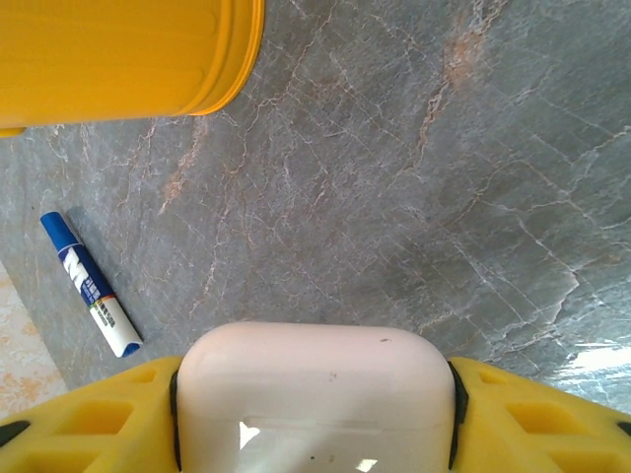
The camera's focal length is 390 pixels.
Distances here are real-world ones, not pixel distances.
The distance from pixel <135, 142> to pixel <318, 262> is 5.4 inches.
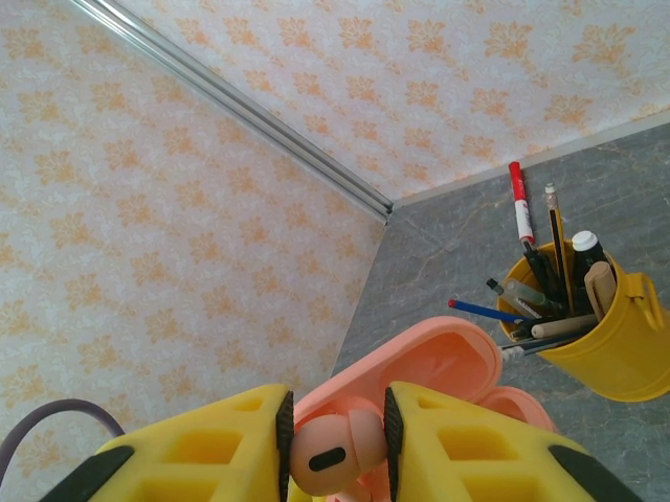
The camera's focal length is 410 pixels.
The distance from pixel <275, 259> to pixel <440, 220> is 12.1 inches.
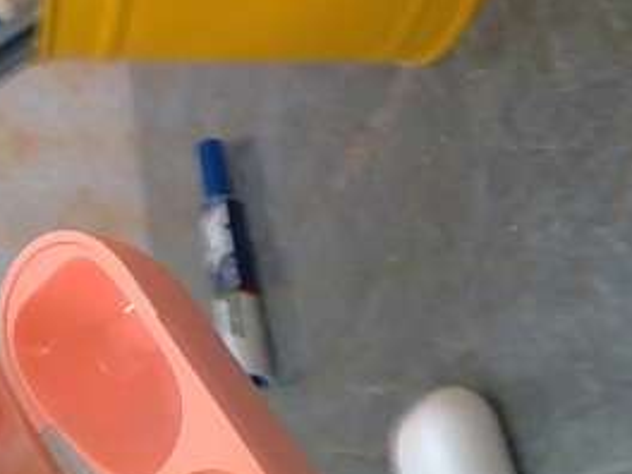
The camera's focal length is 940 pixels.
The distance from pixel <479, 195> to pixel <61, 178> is 21.9 inches.
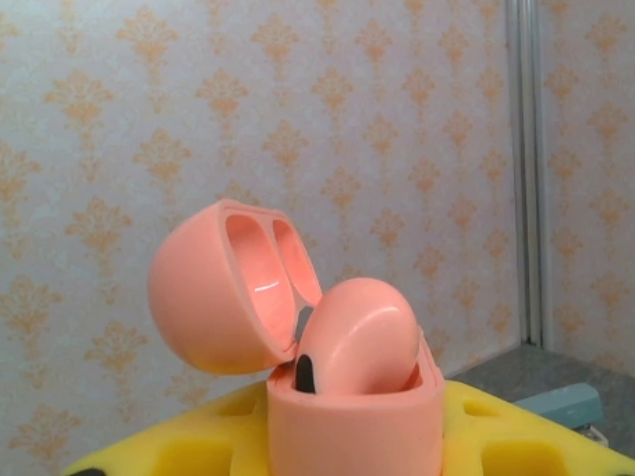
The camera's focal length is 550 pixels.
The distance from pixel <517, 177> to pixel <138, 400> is 24.8 inches.
